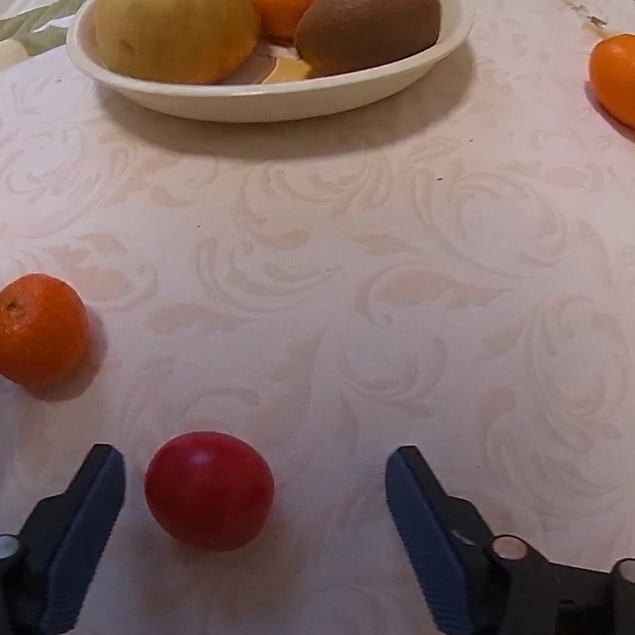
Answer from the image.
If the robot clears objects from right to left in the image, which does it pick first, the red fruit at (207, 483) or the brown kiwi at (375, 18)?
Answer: the brown kiwi
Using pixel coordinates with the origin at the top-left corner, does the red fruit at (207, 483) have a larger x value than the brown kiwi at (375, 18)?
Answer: no
